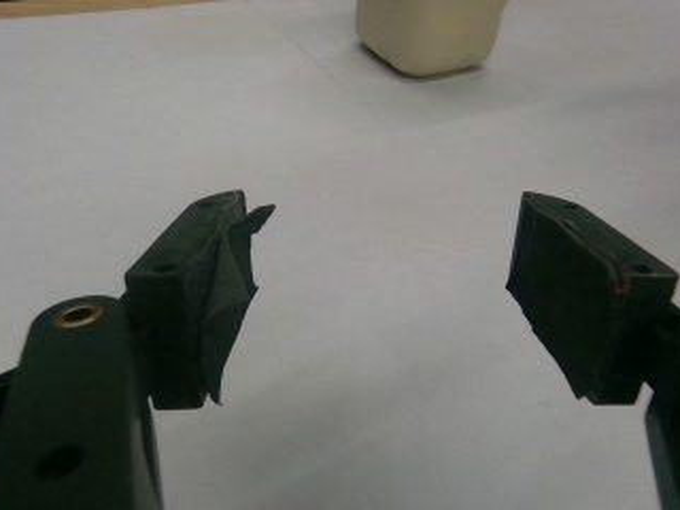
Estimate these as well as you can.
What's the 3D distance the spot at pixel (177,200) to the spot at pixel (107,285)? In cm, please. Round it. About 5 cm
Which sits closer to the camera, the spot at pixel (49,351) or the spot at pixel (205,100), in this frame? The spot at pixel (49,351)
What is the distance between the camera and the spot at pixel (332,92)? In cm, please. Round it. About 29 cm
Compared with the spot at pixel (107,285), is the spot at pixel (177,200) closer to the camera? True or false? False
Is the spot at pixel (453,270) more in the foreground than the spot at pixel (83,328)? True or false? False
Based on this photo, what's the distance between the spot at pixel (332,92) and the spot at pixel (453,270)? In cm, please. Round it. About 16 cm
